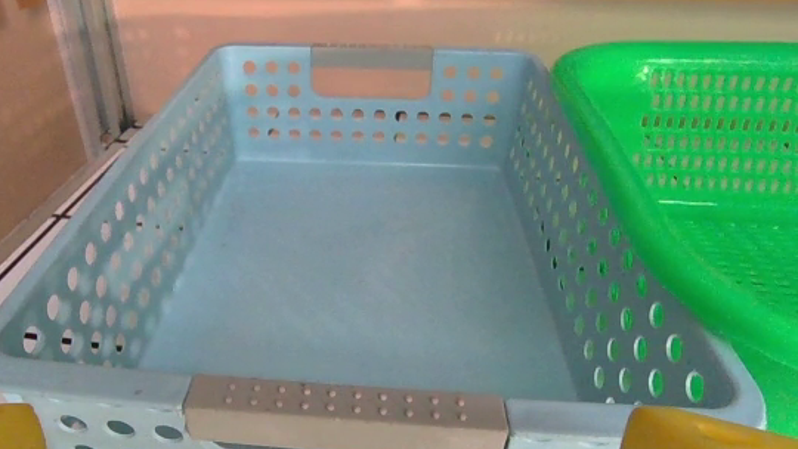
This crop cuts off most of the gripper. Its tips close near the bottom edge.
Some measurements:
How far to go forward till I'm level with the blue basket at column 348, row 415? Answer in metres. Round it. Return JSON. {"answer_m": 0.04}
